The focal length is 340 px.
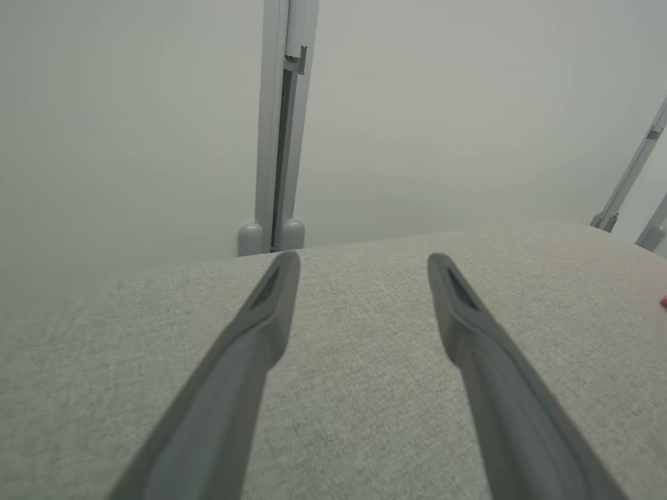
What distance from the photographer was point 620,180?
3.100 feet

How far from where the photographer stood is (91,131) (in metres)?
0.403

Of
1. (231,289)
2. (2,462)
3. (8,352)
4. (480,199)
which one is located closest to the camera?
(2,462)

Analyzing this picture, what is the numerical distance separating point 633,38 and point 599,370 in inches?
34.84

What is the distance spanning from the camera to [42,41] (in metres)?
0.345

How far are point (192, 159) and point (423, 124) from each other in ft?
1.231

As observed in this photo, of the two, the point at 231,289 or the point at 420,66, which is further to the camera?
the point at 420,66

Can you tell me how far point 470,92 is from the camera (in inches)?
22.92

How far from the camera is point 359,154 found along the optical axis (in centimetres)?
56.6

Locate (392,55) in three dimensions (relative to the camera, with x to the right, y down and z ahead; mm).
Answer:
(89, -294, 497)

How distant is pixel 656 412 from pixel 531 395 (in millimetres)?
199

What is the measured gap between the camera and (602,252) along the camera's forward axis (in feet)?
1.180

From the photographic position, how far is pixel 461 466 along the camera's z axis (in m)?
0.145

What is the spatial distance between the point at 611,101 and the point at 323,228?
0.784 m

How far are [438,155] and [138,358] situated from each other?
0.586 m

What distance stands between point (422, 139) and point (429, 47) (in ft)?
0.484

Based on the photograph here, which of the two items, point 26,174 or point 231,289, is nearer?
point 231,289

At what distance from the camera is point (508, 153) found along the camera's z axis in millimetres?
700

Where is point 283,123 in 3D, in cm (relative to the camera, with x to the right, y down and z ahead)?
(-7.2, -18.3, 49.9)

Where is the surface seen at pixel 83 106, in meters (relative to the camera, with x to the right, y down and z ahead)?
(-0.271, -0.156, 0.387)

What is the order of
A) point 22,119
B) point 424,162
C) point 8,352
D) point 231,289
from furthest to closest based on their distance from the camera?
point 424,162 → point 22,119 → point 231,289 → point 8,352

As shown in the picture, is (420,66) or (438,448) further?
(420,66)

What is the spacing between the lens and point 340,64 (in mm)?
476
